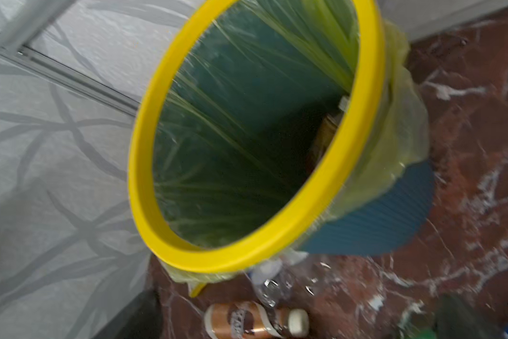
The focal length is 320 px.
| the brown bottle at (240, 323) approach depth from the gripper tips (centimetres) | 23.9 |
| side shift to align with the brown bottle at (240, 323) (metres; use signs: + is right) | -0.074 |
